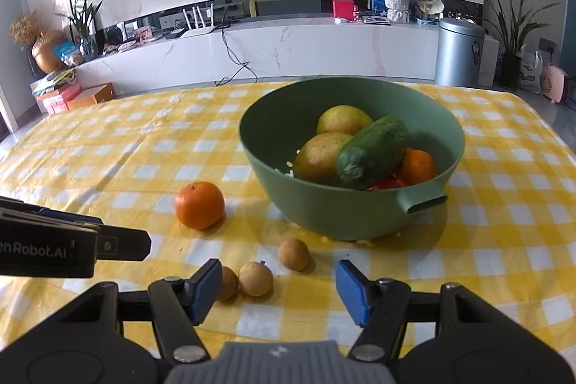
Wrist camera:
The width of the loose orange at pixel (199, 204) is 4.8 centimeters.
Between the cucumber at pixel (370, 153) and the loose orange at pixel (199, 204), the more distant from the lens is the loose orange.
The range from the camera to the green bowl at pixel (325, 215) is 21.2 centimeters.
